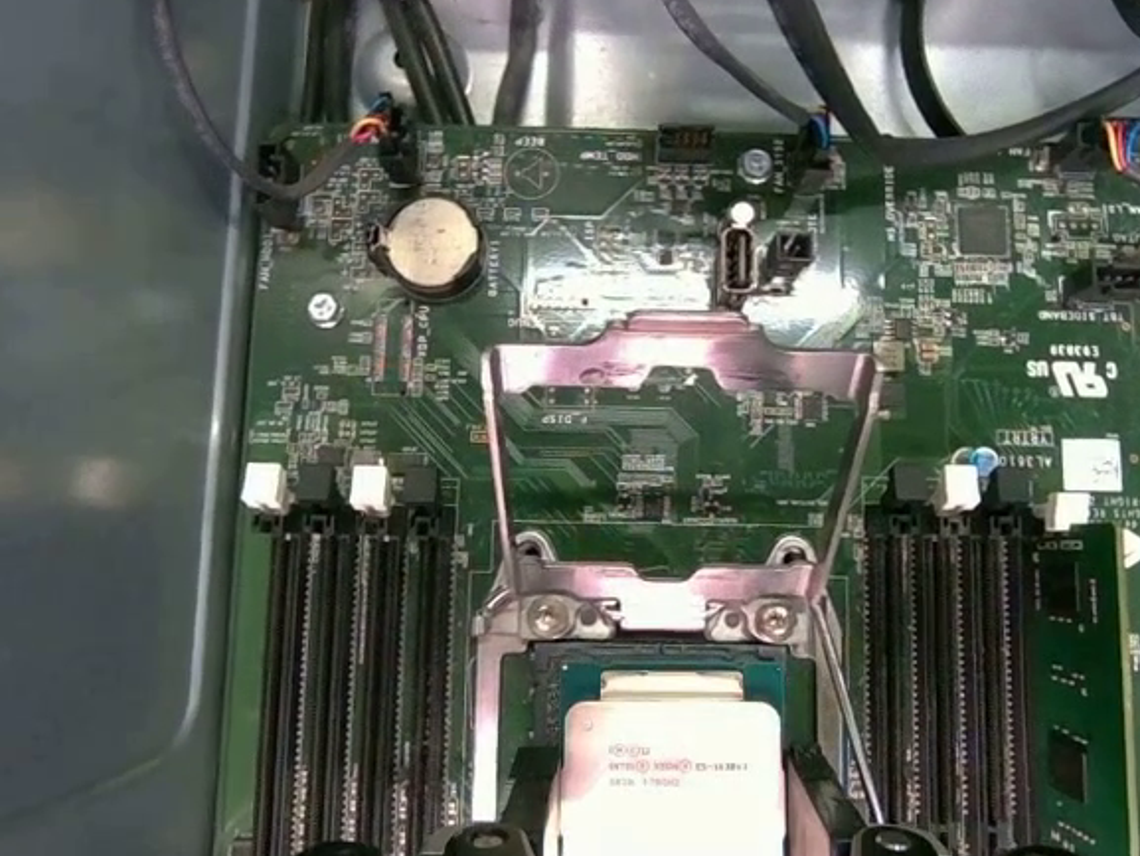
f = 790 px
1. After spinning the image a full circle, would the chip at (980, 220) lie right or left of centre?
Right
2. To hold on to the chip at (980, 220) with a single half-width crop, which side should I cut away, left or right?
Left
